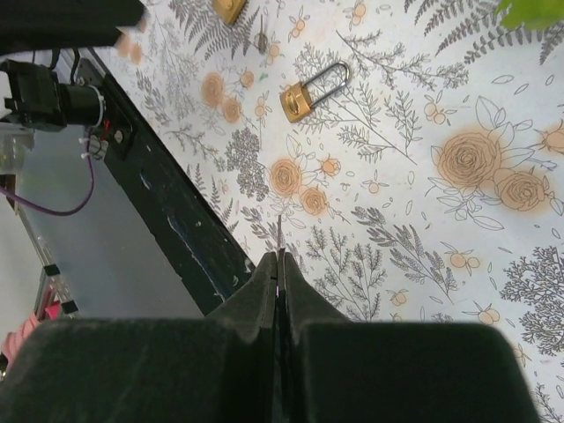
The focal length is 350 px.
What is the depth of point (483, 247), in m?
0.257
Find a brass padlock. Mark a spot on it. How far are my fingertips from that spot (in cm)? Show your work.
Where the fingertips would meet: pixel (279, 260), depth ≈ 14.9 cm
Brass padlock: pixel (298, 105), depth ≈ 32.6 cm
Ahead = object depth - fingertip depth = 32.6 - 14.9 = 17.7 cm
Right of the fingertips ≈ 1.6 cm
Down from the fingertips ≈ -12.3 cm
Total distance = √(ahead² + right² + down²) = √(17.7² + 1.6² + (-12.3)²) = 21.6 cm
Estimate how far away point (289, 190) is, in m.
0.359
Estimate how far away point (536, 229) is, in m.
0.235
